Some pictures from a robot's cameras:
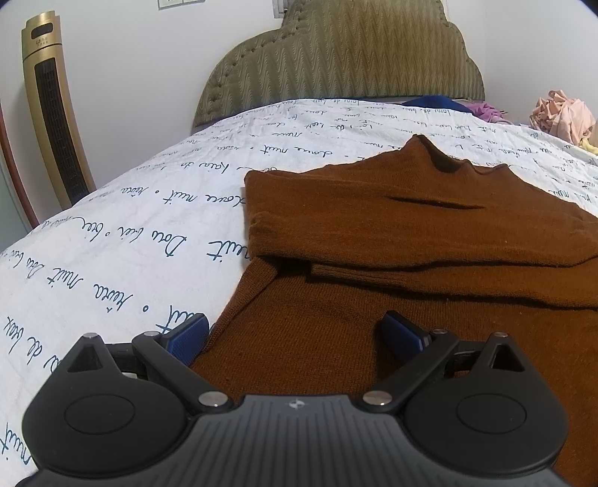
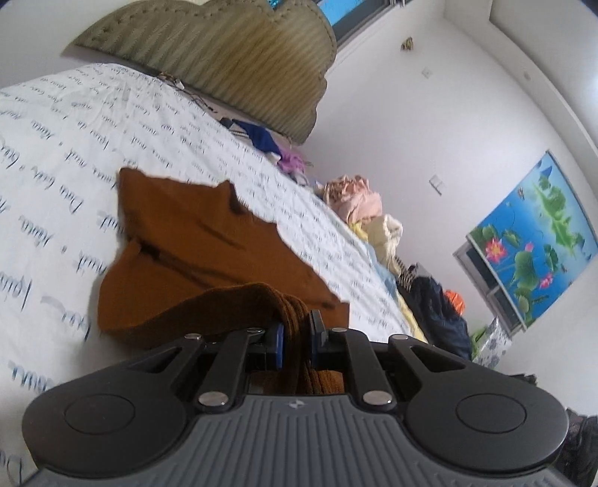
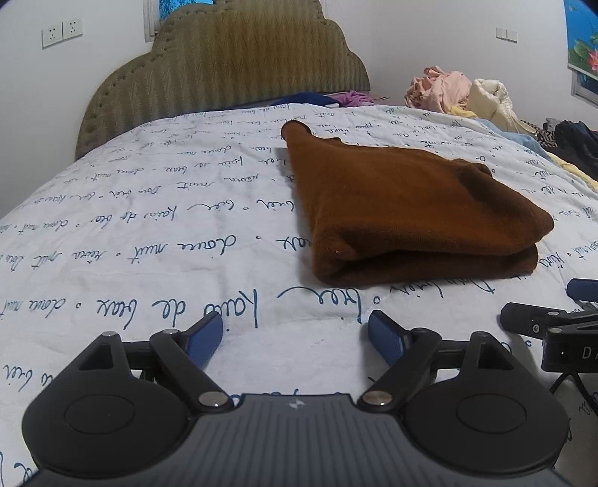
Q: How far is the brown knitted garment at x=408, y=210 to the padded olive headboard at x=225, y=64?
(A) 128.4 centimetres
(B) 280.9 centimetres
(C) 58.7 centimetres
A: (A) 128.4 centimetres
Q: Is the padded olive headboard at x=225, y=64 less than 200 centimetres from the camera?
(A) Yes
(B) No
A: (A) Yes
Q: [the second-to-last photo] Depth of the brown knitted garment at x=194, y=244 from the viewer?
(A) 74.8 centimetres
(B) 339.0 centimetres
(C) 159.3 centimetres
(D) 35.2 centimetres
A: (D) 35.2 centimetres
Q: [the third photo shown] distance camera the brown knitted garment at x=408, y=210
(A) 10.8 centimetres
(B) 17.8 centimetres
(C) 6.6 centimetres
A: (B) 17.8 centimetres
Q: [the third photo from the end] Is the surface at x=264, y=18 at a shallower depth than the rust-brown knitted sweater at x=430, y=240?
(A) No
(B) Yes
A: (A) No
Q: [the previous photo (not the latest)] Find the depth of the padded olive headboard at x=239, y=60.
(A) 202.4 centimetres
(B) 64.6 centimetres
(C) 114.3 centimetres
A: (C) 114.3 centimetres
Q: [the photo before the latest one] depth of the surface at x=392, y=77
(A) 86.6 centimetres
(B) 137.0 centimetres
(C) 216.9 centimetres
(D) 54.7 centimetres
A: (C) 216.9 centimetres
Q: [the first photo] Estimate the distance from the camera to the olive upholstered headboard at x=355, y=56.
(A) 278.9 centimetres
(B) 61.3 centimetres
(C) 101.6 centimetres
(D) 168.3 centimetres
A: (C) 101.6 centimetres
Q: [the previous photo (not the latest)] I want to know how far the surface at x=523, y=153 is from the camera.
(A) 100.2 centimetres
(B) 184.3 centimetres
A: (B) 184.3 centimetres
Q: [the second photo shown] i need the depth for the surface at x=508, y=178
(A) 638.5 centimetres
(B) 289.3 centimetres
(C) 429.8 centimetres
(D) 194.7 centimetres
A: (D) 194.7 centimetres
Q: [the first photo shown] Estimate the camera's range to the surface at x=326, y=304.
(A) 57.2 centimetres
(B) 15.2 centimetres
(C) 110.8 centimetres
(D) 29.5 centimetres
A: (B) 15.2 centimetres
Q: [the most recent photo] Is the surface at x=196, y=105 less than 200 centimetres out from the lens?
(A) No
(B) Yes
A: (B) Yes
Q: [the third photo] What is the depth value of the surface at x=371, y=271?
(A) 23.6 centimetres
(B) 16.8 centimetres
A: (B) 16.8 centimetres
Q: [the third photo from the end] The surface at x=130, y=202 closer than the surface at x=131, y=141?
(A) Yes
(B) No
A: (A) Yes
